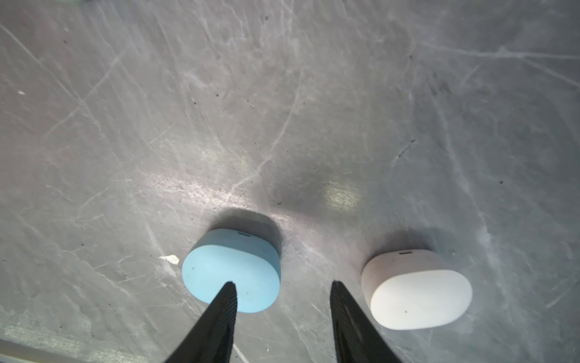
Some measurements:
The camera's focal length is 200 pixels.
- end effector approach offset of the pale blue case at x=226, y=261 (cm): 2.3
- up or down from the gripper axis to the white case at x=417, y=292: down
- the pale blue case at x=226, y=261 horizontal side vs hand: left
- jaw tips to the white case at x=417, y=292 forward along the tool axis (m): 0.015
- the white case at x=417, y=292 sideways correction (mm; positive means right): +79
